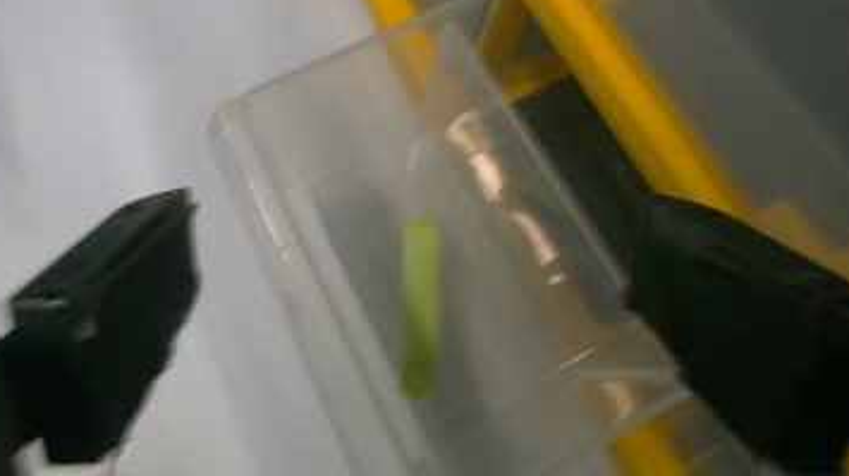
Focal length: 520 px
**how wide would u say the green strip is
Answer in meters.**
0.014

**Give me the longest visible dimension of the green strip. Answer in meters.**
0.066

